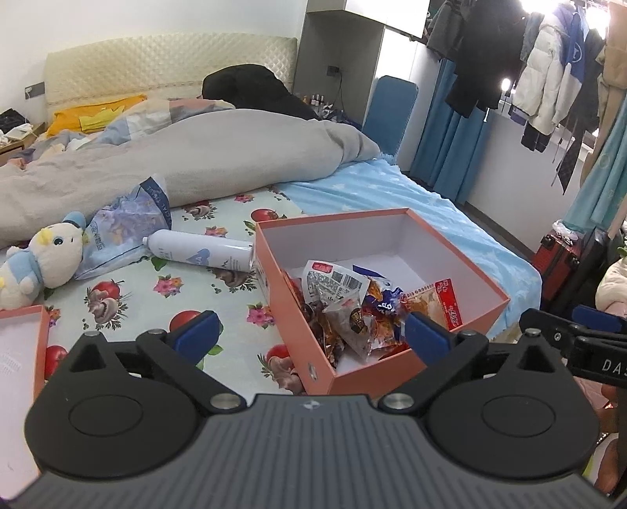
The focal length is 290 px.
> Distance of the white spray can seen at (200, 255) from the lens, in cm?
Estimated at 51.5 centimeters.
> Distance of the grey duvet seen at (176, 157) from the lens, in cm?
Estimated at 74.3 centimeters.
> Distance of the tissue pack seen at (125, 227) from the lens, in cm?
Estimated at 51.2 centimeters.
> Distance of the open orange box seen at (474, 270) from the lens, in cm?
Estimated at 46.4 centimeters.
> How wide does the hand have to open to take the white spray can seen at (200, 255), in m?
Looks like 0.058 meters.
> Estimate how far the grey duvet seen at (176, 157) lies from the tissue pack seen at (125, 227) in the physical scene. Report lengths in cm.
31.5 centimeters
